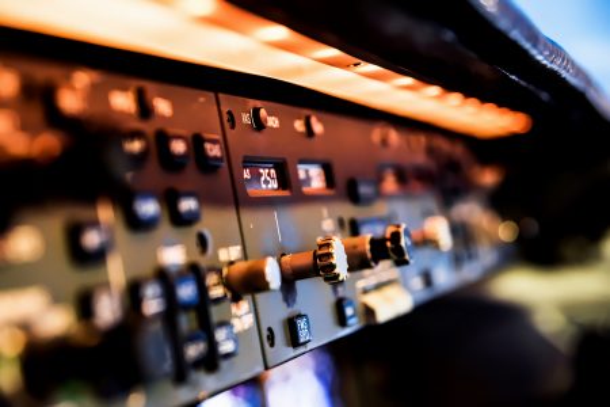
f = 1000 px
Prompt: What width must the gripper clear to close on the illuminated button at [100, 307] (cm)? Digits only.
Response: 1.8

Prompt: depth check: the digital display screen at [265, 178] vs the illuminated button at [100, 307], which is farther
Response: digital display screen

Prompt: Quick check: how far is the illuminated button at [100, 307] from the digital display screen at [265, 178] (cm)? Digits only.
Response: 14.3

